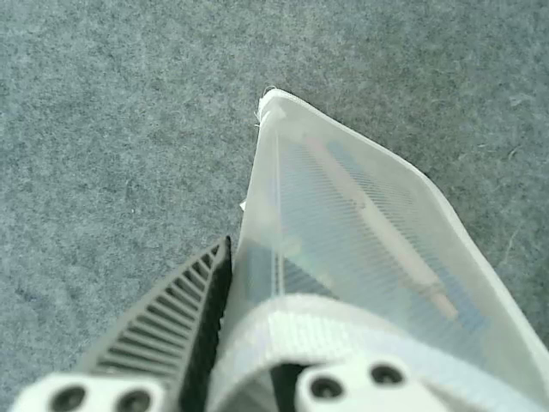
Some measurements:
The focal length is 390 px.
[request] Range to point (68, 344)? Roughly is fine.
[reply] approximately 10 in
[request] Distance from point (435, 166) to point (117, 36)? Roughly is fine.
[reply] approximately 9 in
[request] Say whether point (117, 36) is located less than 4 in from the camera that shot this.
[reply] no
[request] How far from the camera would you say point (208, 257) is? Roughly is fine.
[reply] approximately 5 in
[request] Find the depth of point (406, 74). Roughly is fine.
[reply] approximately 11 in
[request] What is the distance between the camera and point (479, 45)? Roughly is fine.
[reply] approximately 11 in
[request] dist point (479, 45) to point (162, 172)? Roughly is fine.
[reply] approximately 9 in
